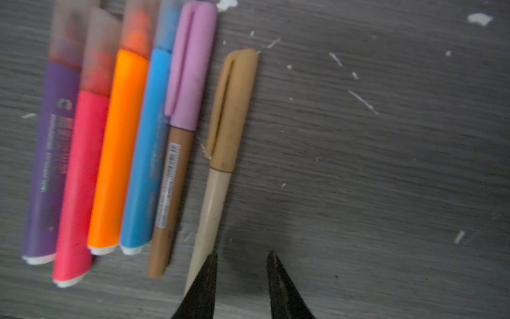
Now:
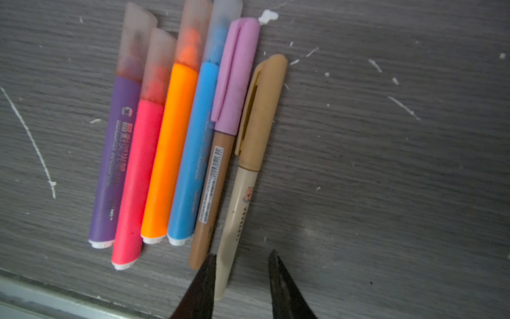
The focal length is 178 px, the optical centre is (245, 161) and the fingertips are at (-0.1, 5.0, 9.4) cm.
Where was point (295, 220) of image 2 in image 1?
[260, 219]
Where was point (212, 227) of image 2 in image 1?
[173, 232]
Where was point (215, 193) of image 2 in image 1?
[173, 194]
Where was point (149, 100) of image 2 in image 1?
[91, 91]
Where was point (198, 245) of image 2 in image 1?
[157, 252]
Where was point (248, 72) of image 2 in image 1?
[205, 62]
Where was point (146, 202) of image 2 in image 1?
[92, 208]
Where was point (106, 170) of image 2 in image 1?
[40, 173]
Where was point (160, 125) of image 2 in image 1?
[105, 120]
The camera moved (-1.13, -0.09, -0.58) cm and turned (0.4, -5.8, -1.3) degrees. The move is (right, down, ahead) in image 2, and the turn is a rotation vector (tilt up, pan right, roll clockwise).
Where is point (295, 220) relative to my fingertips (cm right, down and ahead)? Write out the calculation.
In image 1: (260, 219)
Lens distortion: small
Without the rotation = (260, 219) rotated by (-0.4, 5.8, 1.3) degrees = (277, 222)
Parallax in x = 277 - 295 = -18 px
Pixels from centre = 277 - 245 = 32 px
Depth = (focal length · move right - pixels from centre · move ahead) / parallax = (178 · (-1.13) - 32 · (-0.58)) / (-18) = (-201.14 - (-18.56)) / (-18) = -182.58 / (-18) = 10.1 cm
Right of the camera ≈ 2.8 cm
Down from the camera ≈ 3.2 cm
From the fingertips = (right, down, depth) - fingertips = (2.8, 3.2, 10.1) - (-0.1, 5.0, 9.4) = (2.9, -1.8, 0.7) cm
Is that point where the fingertips would close? maybe
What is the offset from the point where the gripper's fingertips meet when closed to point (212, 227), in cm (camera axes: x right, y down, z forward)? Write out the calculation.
In image 1: (173, 232)
Lens distortion: small
Without the rotation = (173, 232) rotated by (-0.4, 5.8, 1.3) degrees = (192, 230)
Parallax in x = 192 - 212 = -20 px
Pixels from centre = 192 - 245 = -53 px
Depth = (focal length · move right - pixels from centre · move ahead) / parallax = (178 · (-1.13) - (-53) · (-0.58)) / (-20) = (-201.14 - 30.74) / (-20) = -231.88 / (-20) = 11.6 cm
Right of the camera ≈ -2.1 cm
Down from the camera ≈ 4.0 cm
From the fingertips = (right, down, depth) - fingertips = (-2.1, 4.0, 11.6) - (-0.1, 5.0, 9.4) = (-2.0, -1.0, 2.2) cm
Is that point where the fingertips would close? no
